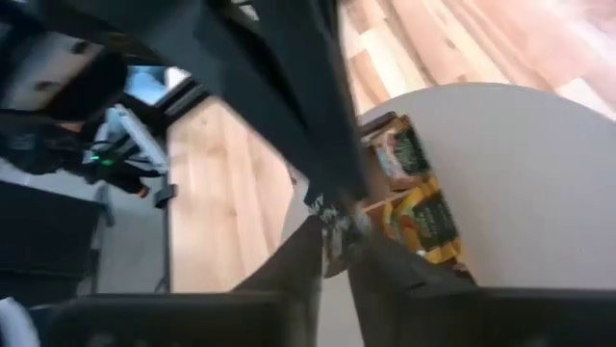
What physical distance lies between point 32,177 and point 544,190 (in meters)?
2.73

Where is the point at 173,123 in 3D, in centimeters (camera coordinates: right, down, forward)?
(-27.9, -10.9, 66.0)

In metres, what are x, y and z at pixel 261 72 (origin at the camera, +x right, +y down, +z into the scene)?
(-0.010, -0.023, 0.070)

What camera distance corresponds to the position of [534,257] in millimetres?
268

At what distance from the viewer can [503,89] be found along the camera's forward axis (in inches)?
12.98

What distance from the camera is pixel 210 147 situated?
22.26 inches

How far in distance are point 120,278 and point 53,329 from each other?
7.478 feet

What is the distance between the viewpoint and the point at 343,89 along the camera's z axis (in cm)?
7.1

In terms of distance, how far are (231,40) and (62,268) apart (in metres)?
2.44

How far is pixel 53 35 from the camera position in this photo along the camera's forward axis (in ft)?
0.31

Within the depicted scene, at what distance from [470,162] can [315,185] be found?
302 mm

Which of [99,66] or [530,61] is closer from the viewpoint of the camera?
[99,66]

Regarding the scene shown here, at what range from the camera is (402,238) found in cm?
28.8

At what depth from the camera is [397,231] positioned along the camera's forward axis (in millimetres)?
294

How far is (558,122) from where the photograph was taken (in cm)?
29.2

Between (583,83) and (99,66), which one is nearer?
(99,66)

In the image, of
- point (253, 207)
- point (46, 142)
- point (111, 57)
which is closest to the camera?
point (111, 57)

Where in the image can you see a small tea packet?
(339, 224)
